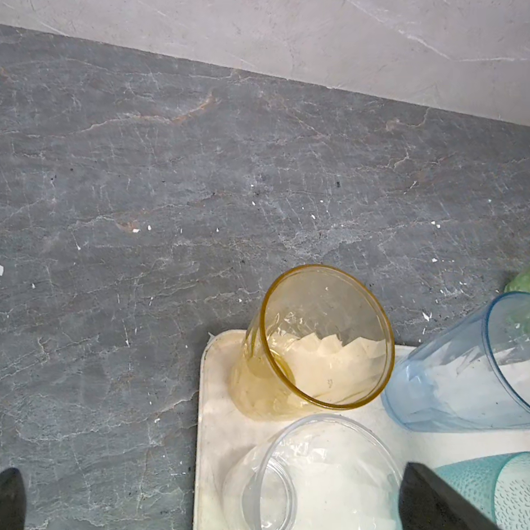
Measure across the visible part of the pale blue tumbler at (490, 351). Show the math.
True size: about 7.9 cm
Opposite edges: (489, 303), (493, 428)
Size in the image = sqrt((493 - 489)^2 + (428 - 303)^2) = 125 px
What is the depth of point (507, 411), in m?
0.239
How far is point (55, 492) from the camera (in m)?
0.284
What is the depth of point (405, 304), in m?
0.416
